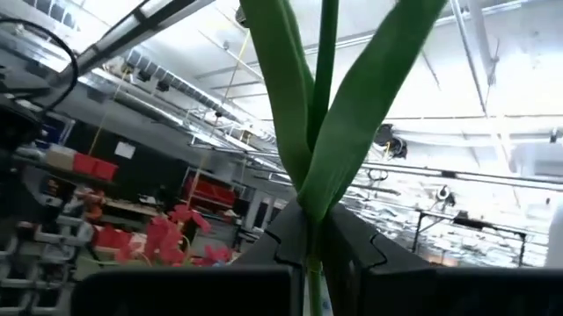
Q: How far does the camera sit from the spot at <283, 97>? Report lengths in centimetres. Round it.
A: About 9cm from the camera.
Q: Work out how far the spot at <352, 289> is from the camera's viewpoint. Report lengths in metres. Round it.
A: The depth is 0.07m.
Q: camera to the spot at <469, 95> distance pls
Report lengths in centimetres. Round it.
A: It's 312cm away.
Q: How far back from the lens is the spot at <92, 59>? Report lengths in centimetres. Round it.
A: Approximately 295cm.
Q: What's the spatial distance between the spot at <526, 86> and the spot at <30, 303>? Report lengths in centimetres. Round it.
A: Somewhere around 432cm.
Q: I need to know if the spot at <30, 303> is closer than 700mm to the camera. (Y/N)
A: N
